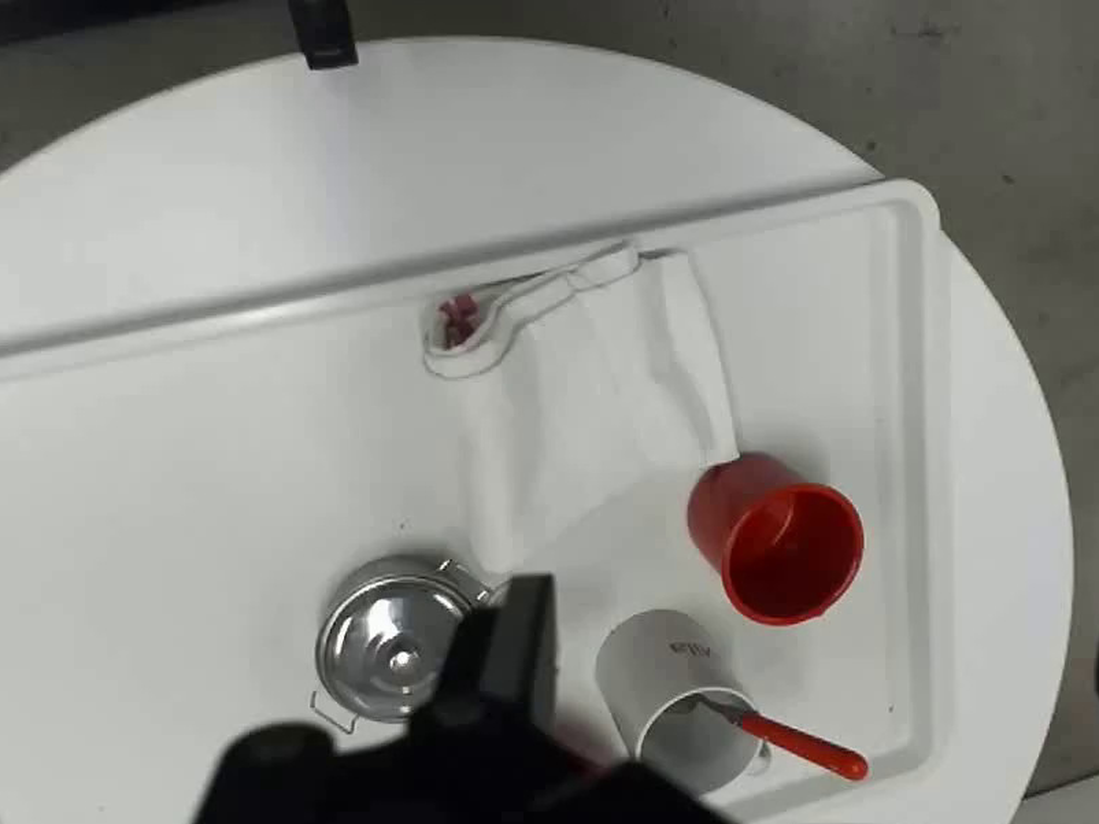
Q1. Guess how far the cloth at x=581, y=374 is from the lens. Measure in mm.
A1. 567

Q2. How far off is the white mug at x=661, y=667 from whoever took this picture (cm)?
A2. 62.4

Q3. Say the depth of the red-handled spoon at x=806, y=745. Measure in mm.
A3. 603

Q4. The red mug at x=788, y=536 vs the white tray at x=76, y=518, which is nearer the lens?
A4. white tray

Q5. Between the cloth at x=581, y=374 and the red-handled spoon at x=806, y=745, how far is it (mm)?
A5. 258

